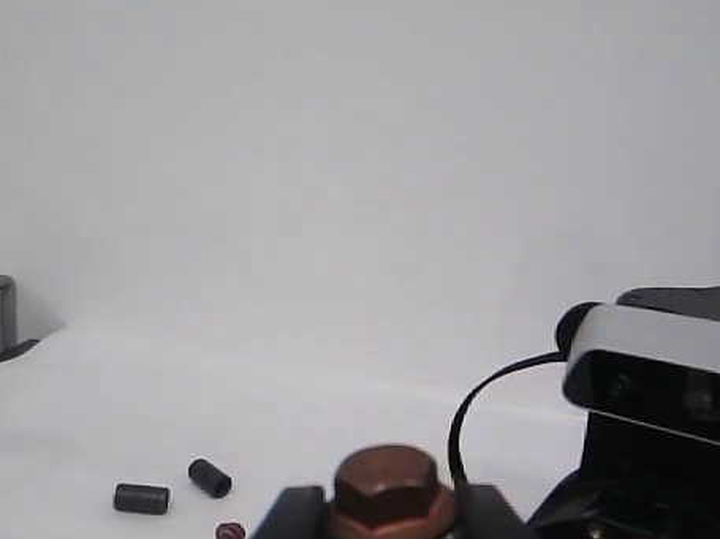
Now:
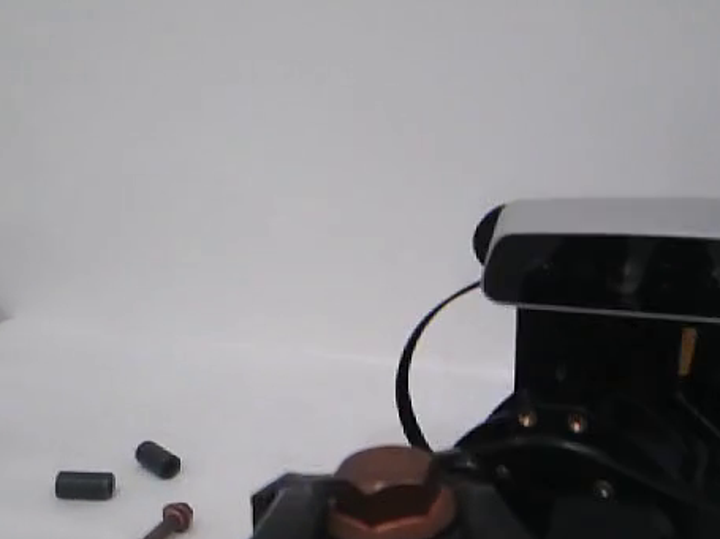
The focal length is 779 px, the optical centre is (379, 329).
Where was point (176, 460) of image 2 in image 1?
[227, 480]
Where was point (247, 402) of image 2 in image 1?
[293, 425]
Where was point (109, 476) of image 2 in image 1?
[165, 491]
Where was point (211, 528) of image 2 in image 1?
out of view
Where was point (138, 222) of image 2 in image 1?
[195, 241]
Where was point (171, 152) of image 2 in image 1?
[233, 177]
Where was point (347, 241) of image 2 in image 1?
[397, 272]
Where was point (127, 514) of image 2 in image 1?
[181, 530]
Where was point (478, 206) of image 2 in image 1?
[529, 246]
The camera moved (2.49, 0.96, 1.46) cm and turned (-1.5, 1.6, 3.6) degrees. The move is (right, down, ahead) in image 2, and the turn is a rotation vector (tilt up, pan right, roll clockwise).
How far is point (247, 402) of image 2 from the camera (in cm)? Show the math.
In image 1: (293, 425)
Lens distortion: small
With the camera's turn undone = (293, 425) rotated by (1.5, -1.6, -3.6) degrees = (277, 411)
Parallax in x = 277 - 247 = 30 px
Pixels from centre = 277 - 379 = -102 px
Depth = (focal length · move right - pixels from centre · move ahead) / parallax = (779 · 2.49 - (-102) · 1.46) / 30 = (1939.71 - (-148.92)) / 30 = 2088.63 / 30 = 69.6 cm
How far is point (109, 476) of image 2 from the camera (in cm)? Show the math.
In image 1: (165, 491)
Lens distortion: small
With the camera's turn undone = (165, 491) rotated by (1.5, -1.6, -3.6) degrees = (153, 485)
Parallax in x = 153 - 109 = 44 px
Pixels from centre = 153 - 379 = -226 px
Depth = (focal length · move right - pixels from centre · move ahead) / parallax = (779 · 2.49 - (-226) · 1.46) / 44 = (1939.71 - (-329.96)) / 44 = 2269.67 / 44 = 51.6 cm
